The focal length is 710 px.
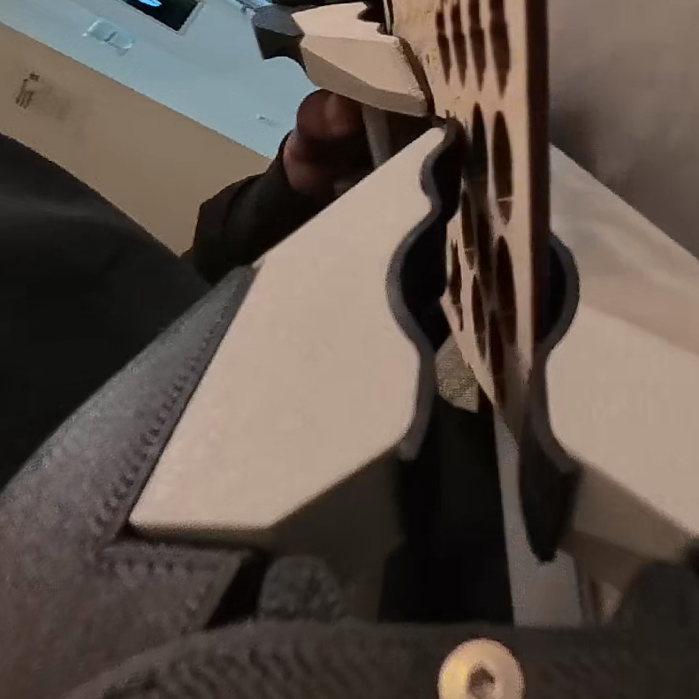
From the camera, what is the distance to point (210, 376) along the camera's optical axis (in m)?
0.086

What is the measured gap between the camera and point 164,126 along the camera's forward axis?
4184 mm

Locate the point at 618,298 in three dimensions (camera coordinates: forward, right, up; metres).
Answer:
(0.086, 0.034, 0.007)

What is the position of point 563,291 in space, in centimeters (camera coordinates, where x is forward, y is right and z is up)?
(9.6, 3.0, 0.9)

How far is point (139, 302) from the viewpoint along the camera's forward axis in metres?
0.314

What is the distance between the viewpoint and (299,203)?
329 mm

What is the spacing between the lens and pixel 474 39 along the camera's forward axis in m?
0.111

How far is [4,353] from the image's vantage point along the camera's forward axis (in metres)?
0.267

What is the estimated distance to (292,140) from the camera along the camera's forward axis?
28.9 cm

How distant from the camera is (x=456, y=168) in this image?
0.411 ft

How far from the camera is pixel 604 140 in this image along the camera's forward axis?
8.79 inches
